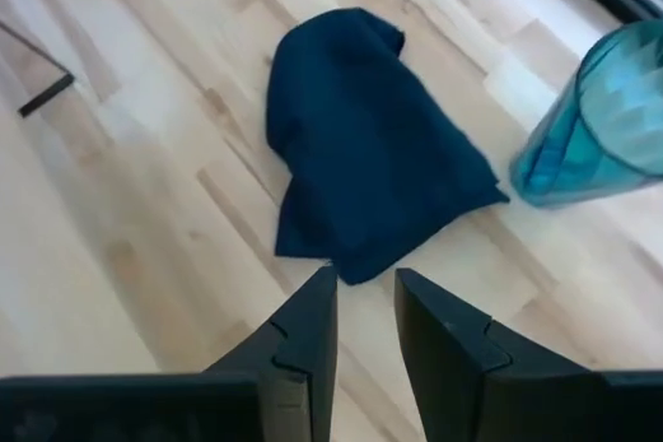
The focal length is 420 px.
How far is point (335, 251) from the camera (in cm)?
35.8
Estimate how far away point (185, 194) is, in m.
0.404
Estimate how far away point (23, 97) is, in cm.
44.3
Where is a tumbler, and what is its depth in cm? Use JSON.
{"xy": [624, 107], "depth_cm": 26.5}
